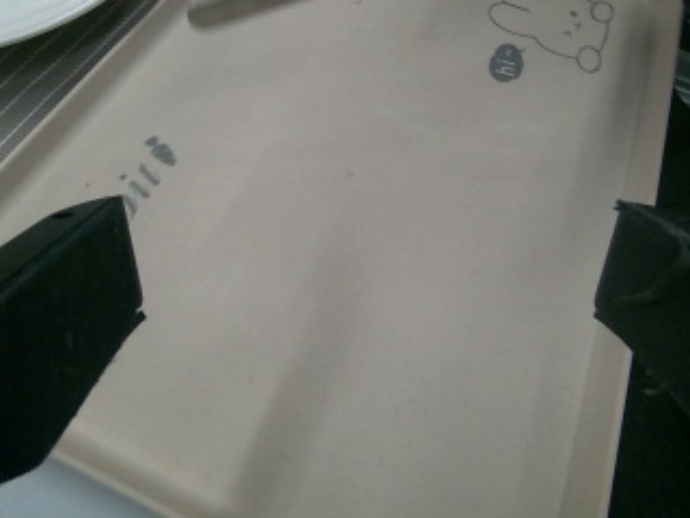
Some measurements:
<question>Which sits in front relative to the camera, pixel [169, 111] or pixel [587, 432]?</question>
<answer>pixel [587, 432]</answer>
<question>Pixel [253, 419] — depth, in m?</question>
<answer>0.170</answer>
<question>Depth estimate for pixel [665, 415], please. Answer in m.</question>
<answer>0.183</answer>
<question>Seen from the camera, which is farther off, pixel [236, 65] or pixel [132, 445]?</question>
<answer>pixel [236, 65]</answer>
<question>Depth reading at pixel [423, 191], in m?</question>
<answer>0.221</answer>
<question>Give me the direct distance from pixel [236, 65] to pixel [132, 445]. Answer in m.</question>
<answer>0.187</answer>
